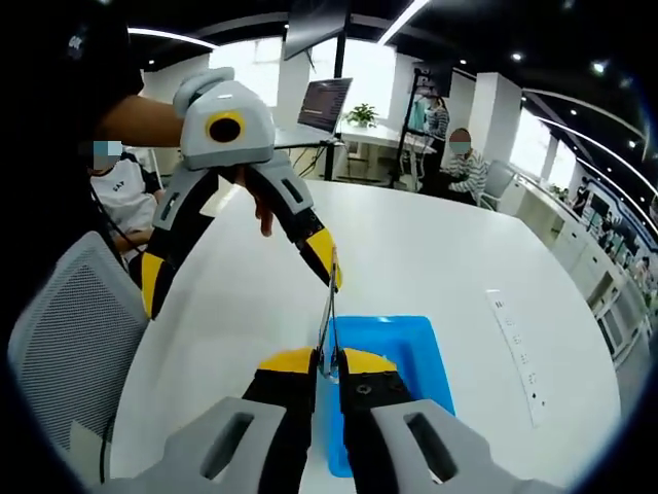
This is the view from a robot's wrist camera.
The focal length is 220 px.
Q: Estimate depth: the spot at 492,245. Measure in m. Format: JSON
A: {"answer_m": 0.497}
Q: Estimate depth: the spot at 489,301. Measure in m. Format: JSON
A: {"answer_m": 0.330}
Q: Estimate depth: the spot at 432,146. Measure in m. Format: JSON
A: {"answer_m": 1.829}
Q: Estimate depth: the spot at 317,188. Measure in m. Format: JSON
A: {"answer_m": 0.626}
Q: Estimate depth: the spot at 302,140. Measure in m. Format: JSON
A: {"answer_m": 0.671}
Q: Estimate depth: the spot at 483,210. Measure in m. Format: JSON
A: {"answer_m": 0.710}
